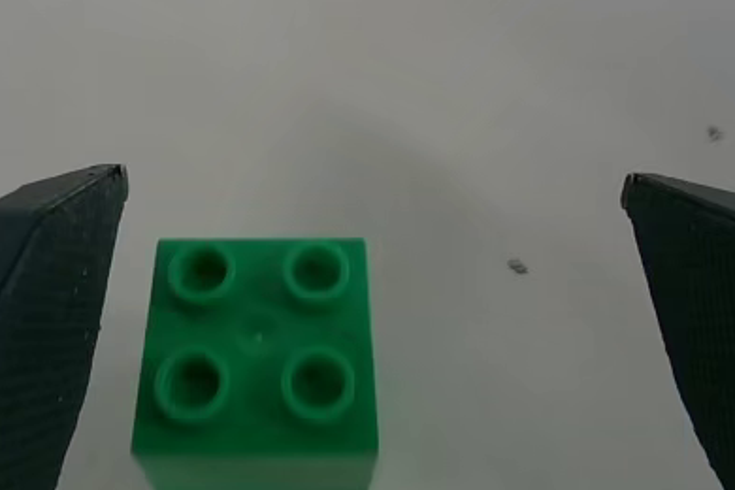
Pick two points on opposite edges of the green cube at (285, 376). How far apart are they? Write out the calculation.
Physical size ≈ 3.2 cm
Edge pixels: (140, 376), (374, 376)
Size in pixels = 374 - 140 = 234 px
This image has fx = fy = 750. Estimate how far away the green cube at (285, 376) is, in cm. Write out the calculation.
Distance from the camera = focal length × physical size / size in pixels = 750 × 3.2 / 234 = 10.3 cm
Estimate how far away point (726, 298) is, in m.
0.08
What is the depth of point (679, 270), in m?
0.09
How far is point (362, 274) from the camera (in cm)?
10.9
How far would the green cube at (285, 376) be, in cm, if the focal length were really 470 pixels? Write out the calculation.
Distance from the camera = focal length × physical size / size in pixels = 470 × 3.2 / 234 = 6.4 cm
